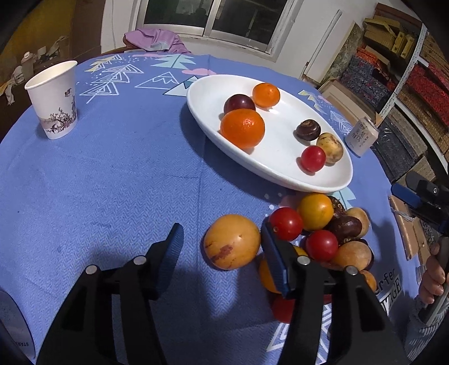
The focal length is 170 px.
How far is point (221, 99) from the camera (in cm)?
24.1
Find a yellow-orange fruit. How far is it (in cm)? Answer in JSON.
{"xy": [232, 241], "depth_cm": 10.3}
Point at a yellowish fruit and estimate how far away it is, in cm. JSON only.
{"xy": [330, 147], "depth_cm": 20.1}
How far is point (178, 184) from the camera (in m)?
0.147
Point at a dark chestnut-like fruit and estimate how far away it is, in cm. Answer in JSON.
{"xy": [308, 130], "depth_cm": 22.0}
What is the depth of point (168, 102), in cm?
22.2
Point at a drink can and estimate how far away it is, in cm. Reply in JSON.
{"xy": [361, 136], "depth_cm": 28.9}
